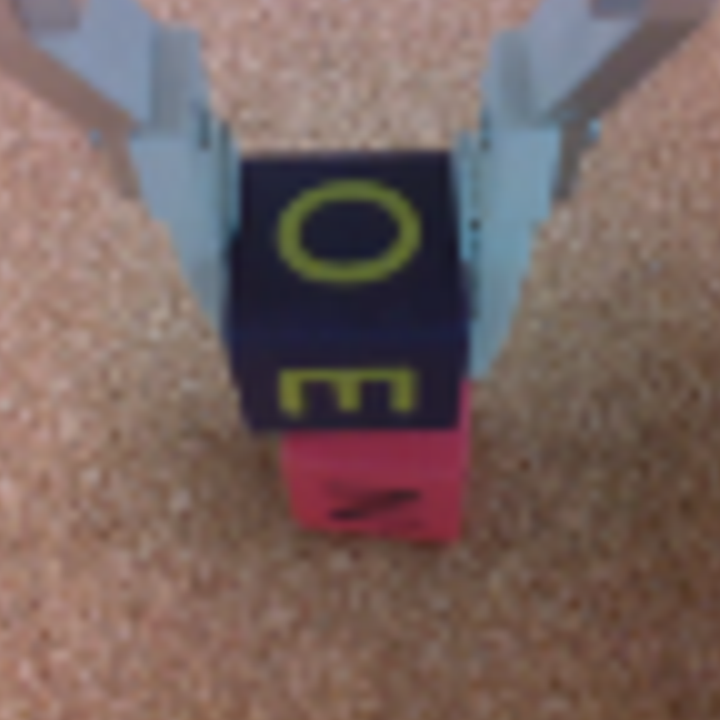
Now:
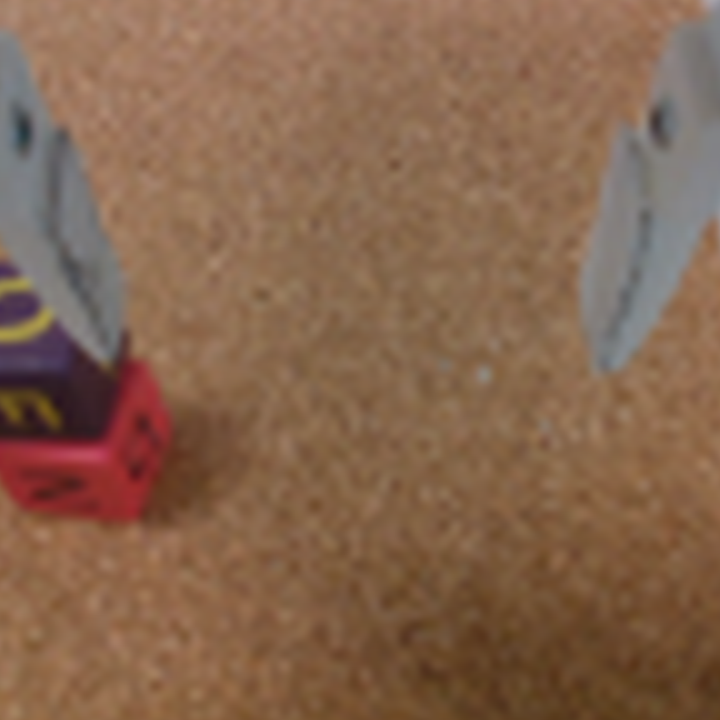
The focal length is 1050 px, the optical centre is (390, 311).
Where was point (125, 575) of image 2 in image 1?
[465, 611]
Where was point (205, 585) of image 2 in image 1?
[577, 619]
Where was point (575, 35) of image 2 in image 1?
out of view
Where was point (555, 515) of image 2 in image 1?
out of view
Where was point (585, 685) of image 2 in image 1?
out of view
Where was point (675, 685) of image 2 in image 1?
out of view
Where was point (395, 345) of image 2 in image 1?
out of view
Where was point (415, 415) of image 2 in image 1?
out of view
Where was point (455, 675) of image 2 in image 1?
out of view
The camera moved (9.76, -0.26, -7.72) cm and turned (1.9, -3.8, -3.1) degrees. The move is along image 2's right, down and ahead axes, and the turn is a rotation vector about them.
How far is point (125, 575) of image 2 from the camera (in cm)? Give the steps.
Same point in image 1: (465, 611)
Lens distortion: small
With the camera's turn undone = (465, 611) rotated by (-1.9, 3.8, 3.1) degrees = (519, 657)
Disparity in x = 519 − 125 = 394 px
Pixels from centre = 519 − 390 = 129 px
Depth = (focal length × move right − pixels from centre × move ahead) / disparity = (1050 × 9.76 − 129 × (-7.72)) / 394 = (10248 − (-995.88)) / 394 = 11243.88 / 394 = 28.5 cm
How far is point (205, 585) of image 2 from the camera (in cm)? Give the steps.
Same point in image 1: (577, 619)
Lens distortion: small
With the camera's turn undone = (577, 619) rotated by (-1.9, 3.8, 3.1) degrees = (634, 674)
Disparity in x = 634 − 205 = 429 px
Pixels from centre = 634 − 390 = 244 px
Depth = (focal length × move right − pixels from centre × move ahead) / disparity = (1050 × 9.76 − 244 × (-7.72)) / 429 = (10248 − (-1883.68)) / 429 = 12131.68 / 429 = 28.3 cm
